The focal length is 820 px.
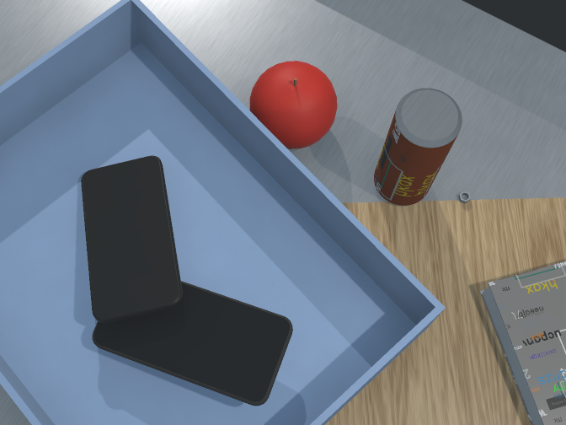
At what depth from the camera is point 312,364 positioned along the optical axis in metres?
0.709

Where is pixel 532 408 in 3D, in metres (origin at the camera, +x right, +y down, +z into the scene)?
(0.209, 0.164, 0.692)

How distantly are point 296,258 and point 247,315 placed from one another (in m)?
0.086

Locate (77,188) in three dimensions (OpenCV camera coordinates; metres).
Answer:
(-0.192, -0.022, 0.760)

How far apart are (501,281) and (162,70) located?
379 mm

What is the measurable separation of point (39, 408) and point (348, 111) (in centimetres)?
39.4

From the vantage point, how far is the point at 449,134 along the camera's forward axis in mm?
646

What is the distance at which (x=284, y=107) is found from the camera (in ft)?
2.372

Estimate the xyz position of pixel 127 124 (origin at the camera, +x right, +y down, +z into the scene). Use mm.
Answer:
(-150, -85, 785)

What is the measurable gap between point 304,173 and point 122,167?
178 millimetres

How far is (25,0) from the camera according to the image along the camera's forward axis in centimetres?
83.6

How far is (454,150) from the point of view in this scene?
791 mm

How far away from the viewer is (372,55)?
826 mm

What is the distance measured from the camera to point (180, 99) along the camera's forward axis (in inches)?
31.37

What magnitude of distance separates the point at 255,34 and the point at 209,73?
125 mm

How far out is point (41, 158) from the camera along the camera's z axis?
0.769 metres

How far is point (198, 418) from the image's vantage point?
69.0cm

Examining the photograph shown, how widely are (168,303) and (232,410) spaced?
0.351 feet
